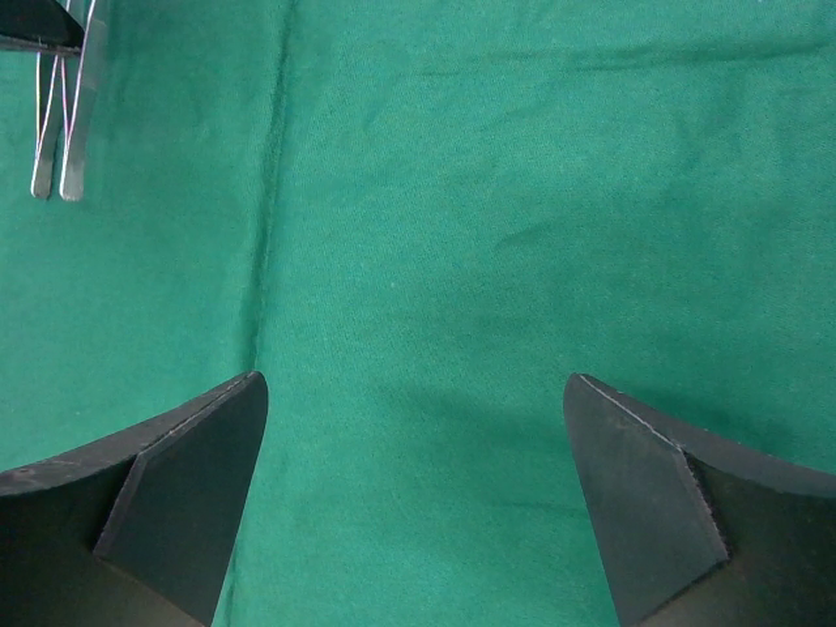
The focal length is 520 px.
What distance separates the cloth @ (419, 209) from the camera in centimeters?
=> 22.8 cm
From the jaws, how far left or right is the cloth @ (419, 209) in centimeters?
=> right by 0.5 cm
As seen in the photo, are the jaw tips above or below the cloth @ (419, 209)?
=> below
